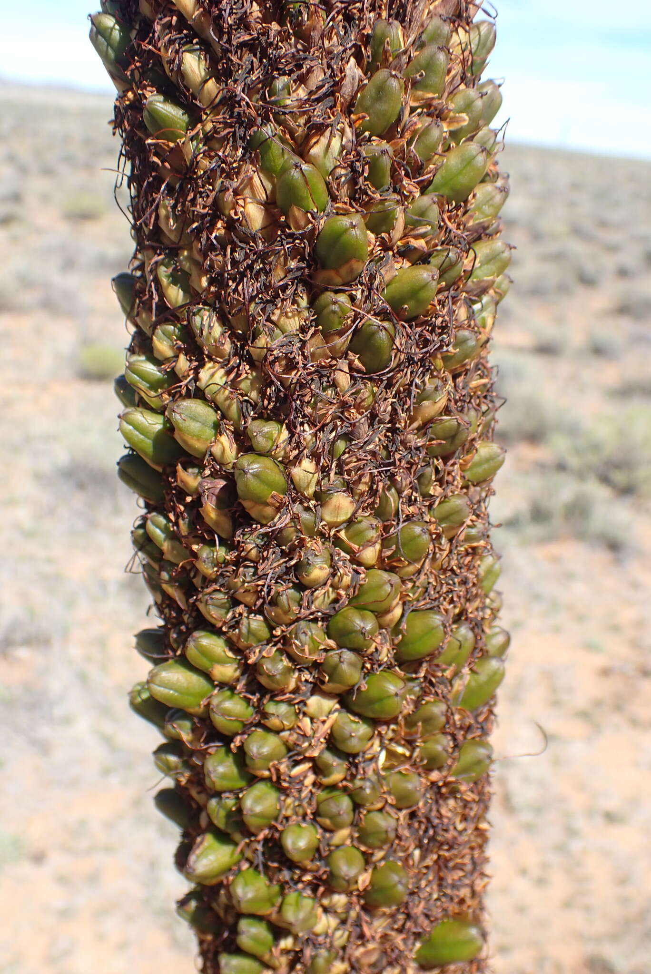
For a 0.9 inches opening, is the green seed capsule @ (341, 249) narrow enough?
yes
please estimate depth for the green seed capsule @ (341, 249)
The depth is 207 millimeters.
